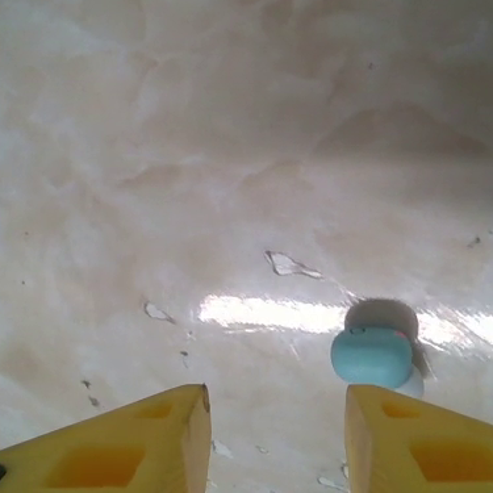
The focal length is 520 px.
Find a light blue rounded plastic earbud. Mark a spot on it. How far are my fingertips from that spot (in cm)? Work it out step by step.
Where the fingertips would meet: pixel (278, 409), depth ~ 9.3 cm
Light blue rounded plastic earbud: pixel (367, 354), depth ~ 13.2 cm
Ahead = object depth - fingertip depth = 13.2 - 9.3 = 3.9 cm
Right of the fingertips ~ 2.3 cm
Down from the fingertips ~ 0.0 cm
Total distance = sqrt(ahead**2 + right**2 + down**2) = sqrt(3.9**2 + 2.3**2 + 0.0**2) = 4.5 cm
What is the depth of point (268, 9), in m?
0.128
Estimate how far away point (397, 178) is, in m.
0.130
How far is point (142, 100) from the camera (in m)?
0.149
